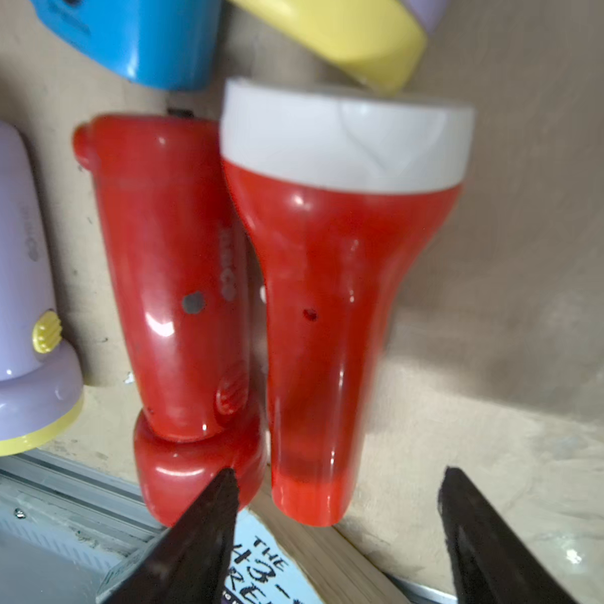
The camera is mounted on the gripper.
Lateral shift needed to align the end effector with the white-headed red flashlight located at (333,293)?
0.002 m to the left
How far do you have to raise or lower the gripper, in its own frame, to point straight at the white-headed red flashlight located at (333,293)?
0.058 m up
What's the depth of the white-headed red flashlight located at (333,293) in this frame?
around 0.070 m
